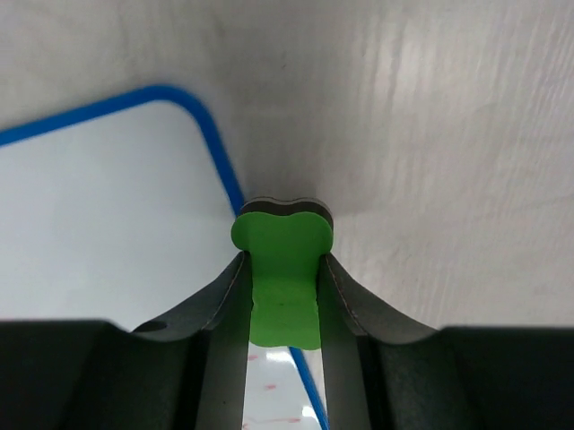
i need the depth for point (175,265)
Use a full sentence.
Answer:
From where the picture was taken, point (175,265) is about 18.3 centimetres away.
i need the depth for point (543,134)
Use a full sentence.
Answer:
From where the picture was taken, point (543,134) is about 13.8 centimetres away.
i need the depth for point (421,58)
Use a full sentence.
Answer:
From where the picture was taken, point (421,58) is about 12.7 centimetres away.
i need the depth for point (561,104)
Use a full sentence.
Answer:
From where the picture was taken, point (561,104) is about 13.2 centimetres away.
